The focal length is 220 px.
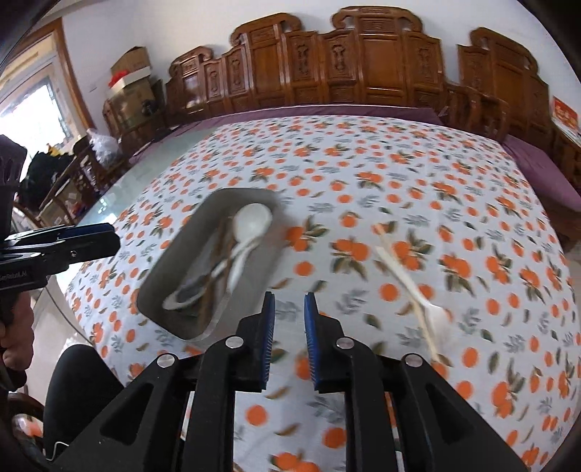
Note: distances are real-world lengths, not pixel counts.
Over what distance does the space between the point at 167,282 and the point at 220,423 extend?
25.5 centimetres

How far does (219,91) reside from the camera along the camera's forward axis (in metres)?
1.319

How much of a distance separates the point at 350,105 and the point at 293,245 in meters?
1.091

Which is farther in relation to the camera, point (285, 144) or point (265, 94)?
point (265, 94)

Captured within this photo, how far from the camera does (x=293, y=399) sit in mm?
168

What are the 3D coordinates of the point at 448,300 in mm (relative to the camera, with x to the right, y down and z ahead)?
(174, 61, 194)

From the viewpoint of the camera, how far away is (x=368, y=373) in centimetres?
6.2

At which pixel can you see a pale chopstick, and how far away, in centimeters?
(390, 254), 25.1 centimeters

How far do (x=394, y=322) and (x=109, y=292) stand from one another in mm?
440

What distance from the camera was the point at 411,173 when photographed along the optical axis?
34.9cm

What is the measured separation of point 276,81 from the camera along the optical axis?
3.754 feet

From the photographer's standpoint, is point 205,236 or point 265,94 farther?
point 265,94

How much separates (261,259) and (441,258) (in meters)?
0.217

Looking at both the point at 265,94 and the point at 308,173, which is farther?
the point at 265,94

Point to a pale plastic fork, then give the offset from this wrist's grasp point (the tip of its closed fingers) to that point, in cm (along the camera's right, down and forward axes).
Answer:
(434, 314), offset (14.9, 3.5, 5.9)

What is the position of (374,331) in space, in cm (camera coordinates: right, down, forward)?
(8.3, 8.4, 19.7)

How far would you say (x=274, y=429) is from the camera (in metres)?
0.150

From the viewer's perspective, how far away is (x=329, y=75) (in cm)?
100.9

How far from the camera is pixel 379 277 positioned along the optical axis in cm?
23.4
